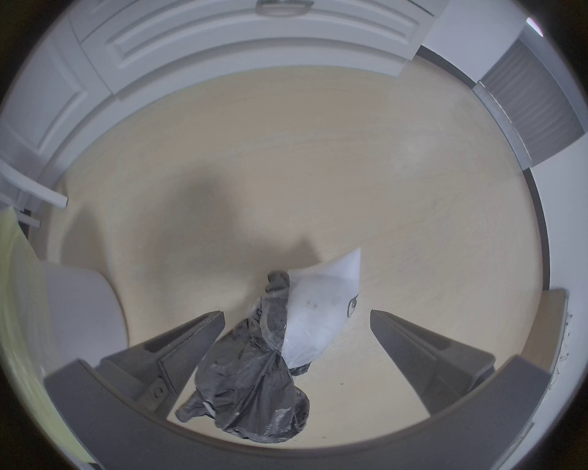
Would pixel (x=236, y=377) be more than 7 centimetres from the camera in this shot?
Yes

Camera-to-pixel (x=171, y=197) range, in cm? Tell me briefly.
Its depth is about 19.3 centimetres.

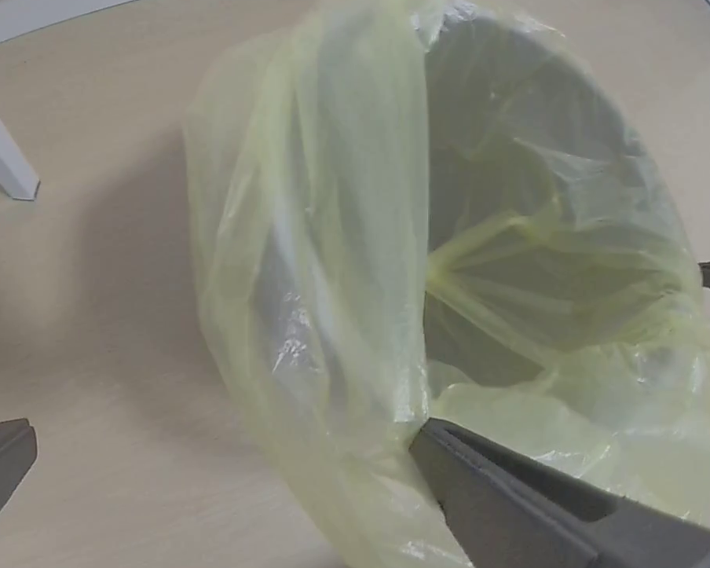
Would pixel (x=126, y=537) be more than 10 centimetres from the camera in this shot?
Yes

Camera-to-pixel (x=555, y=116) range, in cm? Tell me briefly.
Its depth is about 22.8 centimetres.

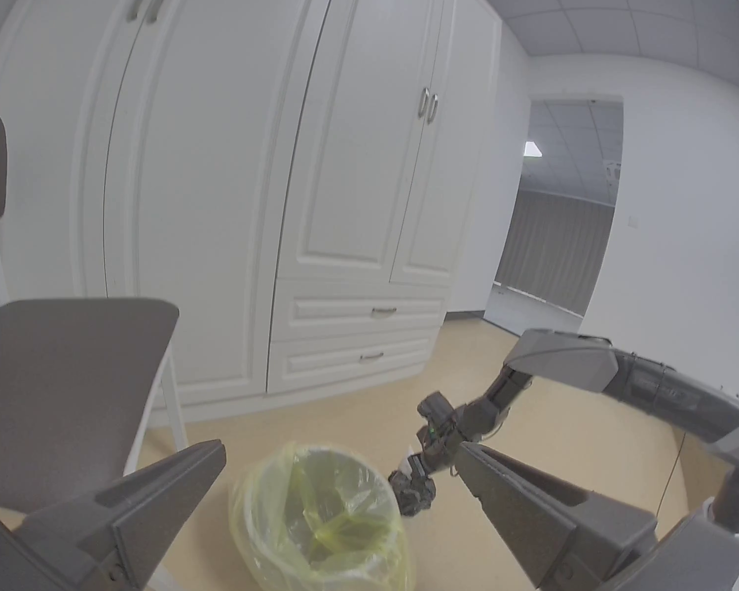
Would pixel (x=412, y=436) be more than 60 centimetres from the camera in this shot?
Yes

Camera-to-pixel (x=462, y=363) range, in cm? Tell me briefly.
Its depth is about 146.1 centimetres.

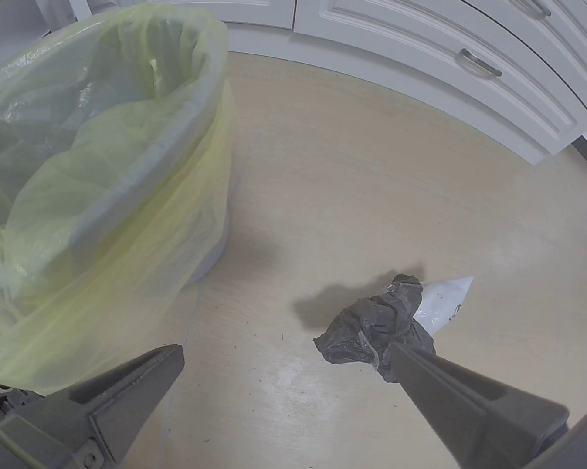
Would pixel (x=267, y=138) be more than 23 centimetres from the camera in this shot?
Yes

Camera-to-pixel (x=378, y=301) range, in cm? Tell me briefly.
Its depth is about 26.9 centimetres.

